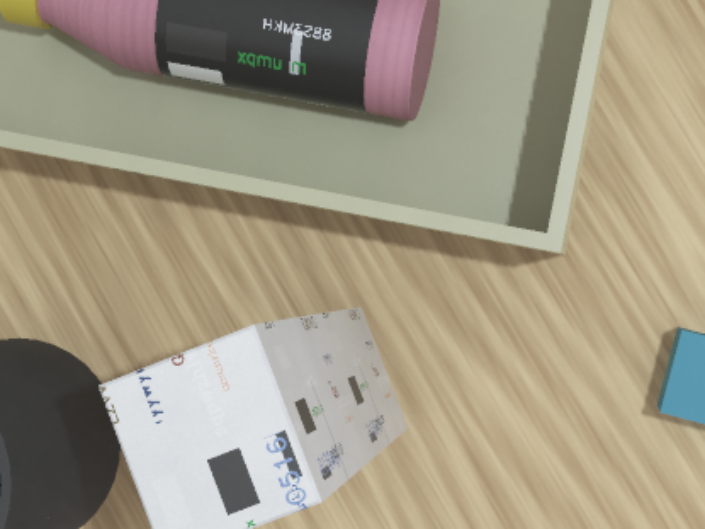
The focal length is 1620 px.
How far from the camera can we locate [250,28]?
0.516 meters

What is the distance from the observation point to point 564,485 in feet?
1.805

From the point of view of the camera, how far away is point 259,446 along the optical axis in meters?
0.383

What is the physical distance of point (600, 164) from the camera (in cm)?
54.9

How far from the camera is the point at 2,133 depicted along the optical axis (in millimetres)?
502

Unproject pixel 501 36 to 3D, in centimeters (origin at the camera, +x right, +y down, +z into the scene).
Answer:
(5.1, -7.7, 55.1)

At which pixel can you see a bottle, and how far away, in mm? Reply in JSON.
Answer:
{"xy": [233, 16], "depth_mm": 517}

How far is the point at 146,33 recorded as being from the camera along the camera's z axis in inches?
20.64

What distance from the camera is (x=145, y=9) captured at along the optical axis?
1.711ft

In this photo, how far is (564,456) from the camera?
1.805 ft

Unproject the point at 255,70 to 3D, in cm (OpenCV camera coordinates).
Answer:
(-3.1, -6.3, 52.3)
